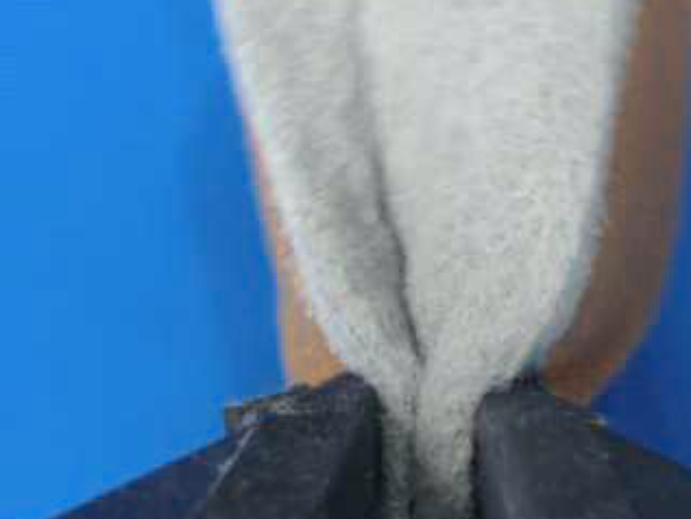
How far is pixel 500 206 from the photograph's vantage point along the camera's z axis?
0.501 ft

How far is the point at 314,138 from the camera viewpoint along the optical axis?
15.9cm

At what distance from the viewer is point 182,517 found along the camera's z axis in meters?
0.095

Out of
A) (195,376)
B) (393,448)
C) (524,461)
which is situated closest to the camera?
(524,461)

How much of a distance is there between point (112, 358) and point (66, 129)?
32 mm

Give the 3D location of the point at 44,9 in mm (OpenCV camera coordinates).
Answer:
(-41, -34, 197)

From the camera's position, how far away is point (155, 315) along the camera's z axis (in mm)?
187

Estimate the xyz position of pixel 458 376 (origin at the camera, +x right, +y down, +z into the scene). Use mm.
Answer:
(11, 12, 143)

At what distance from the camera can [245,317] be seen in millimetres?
188

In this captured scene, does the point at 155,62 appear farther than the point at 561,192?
Yes

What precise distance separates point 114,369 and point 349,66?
53 mm

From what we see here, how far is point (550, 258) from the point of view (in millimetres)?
149

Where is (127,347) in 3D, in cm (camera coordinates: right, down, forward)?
(-2.8, 1.2, 18.6)

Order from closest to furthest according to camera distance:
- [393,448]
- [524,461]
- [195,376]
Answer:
1. [524,461]
2. [393,448]
3. [195,376]

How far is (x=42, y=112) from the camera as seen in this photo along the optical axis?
0.194 metres

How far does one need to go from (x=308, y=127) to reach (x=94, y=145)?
44 mm

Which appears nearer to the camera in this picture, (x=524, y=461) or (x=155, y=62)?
(x=524, y=461)

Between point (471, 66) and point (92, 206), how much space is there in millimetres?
59

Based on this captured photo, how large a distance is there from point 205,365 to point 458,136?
51mm

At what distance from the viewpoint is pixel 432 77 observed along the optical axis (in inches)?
6.26

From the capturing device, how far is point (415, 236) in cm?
15.5

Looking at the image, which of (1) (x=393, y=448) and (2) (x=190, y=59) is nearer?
(1) (x=393, y=448)
